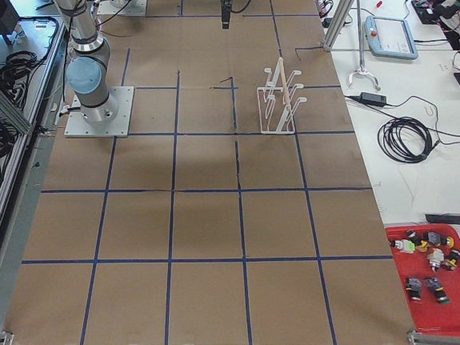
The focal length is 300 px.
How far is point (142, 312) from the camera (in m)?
0.877
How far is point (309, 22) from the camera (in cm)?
150.5
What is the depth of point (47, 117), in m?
2.206
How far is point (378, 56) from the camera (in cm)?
147.5
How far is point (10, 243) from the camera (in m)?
1.771
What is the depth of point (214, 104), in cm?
125.6
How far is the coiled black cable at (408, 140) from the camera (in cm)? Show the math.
Real size ≈ 23.6 cm
Edge pixels: (378, 140), (437, 140)
Apparent size = 437 - 378 = 59 px
Distance from the camera = focal length · real size / apparent size = 300 · 23.6 / 59 = 120.0 cm
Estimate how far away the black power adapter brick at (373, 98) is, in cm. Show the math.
Real size ≈ 11.5 cm
Edge pixels: (360, 97), (386, 100)
Apparent size = √((386 - 360)² + (100 - 97)²) = 26 px
Distance from the camera = focal length · real size / apparent size = 300 · 11.5 / 26 = 132.7 cm
